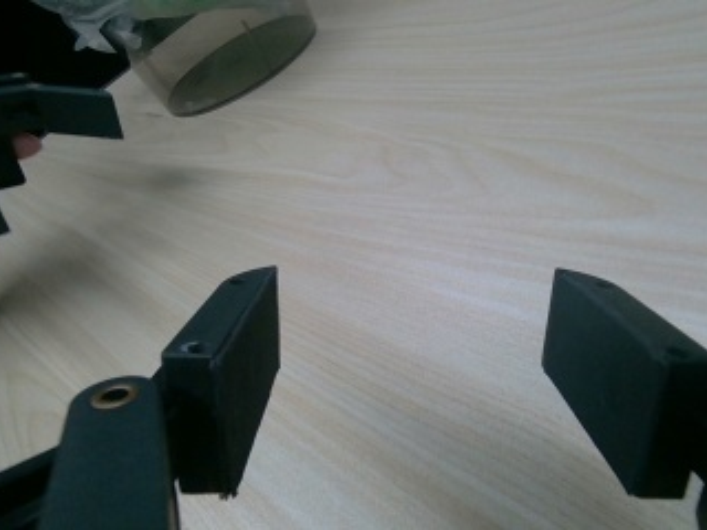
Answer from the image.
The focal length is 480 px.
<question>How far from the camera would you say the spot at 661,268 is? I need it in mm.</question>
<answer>roughly 132 millimetres</answer>
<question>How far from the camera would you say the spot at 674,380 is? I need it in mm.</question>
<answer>roughly 61 millimetres</answer>
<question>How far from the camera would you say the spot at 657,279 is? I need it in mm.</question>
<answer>roughly 130 millimetres</answer>
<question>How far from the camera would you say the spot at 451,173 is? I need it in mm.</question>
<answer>roughly 196 millimetres</answer>
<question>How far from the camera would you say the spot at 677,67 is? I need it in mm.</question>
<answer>roughly 181 millimetres</answer>
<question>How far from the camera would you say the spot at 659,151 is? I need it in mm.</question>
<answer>roughly 158 millimetres</answer>
